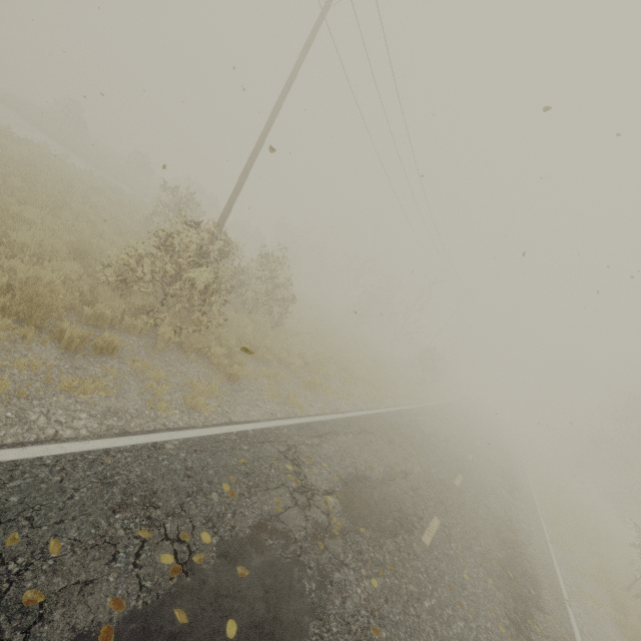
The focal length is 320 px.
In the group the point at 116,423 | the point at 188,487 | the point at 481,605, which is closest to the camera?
the point at 188,487

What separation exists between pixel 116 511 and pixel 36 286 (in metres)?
3.89

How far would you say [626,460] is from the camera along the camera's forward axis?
2278cm

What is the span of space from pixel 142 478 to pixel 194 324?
4.67m

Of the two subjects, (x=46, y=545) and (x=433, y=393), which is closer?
(x=46, y=545)

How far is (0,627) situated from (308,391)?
8.59 meters

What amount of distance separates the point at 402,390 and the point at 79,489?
1930 cm

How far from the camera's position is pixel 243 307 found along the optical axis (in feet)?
43.8

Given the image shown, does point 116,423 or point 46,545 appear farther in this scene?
point 116,423

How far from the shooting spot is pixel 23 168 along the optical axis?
10922 mm

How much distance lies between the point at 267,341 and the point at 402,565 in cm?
771

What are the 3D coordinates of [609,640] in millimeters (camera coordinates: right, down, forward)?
(7776, 8612, 8625)

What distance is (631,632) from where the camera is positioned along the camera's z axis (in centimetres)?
951

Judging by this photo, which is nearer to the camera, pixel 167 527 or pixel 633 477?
pixel 167 527

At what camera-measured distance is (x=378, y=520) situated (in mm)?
6227

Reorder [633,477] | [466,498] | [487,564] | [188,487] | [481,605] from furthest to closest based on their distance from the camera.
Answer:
[633,477] > [466,498] > [487,564] > [481,605] > [188,487]

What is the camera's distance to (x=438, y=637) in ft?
15.2

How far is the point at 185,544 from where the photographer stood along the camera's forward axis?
3588 mm

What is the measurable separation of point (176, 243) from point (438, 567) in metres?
8.71

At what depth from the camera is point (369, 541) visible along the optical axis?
18.1 feet

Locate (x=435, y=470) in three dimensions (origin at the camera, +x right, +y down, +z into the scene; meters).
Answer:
(3.85, 5.03, 10.77)

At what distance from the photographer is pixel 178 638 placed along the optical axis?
282 centimetres
